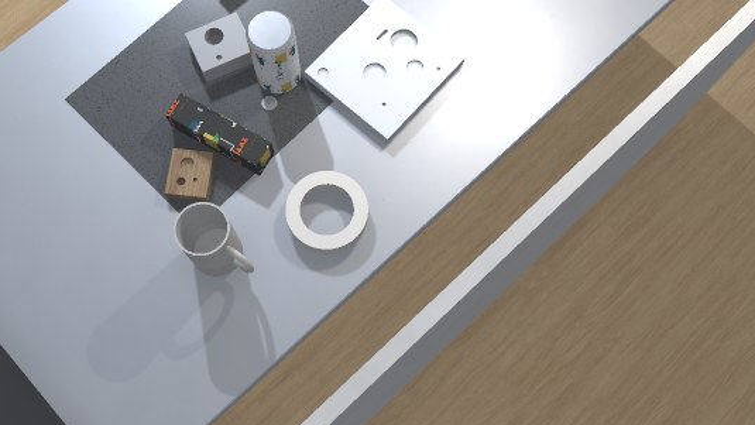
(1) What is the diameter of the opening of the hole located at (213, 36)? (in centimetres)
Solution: about 2.9cm
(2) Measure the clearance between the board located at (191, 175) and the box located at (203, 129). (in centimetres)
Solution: about 0.7cm
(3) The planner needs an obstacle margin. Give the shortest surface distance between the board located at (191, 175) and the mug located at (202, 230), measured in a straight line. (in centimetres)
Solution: about 4.1cm
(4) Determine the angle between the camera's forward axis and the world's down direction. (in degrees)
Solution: about 19 degrees
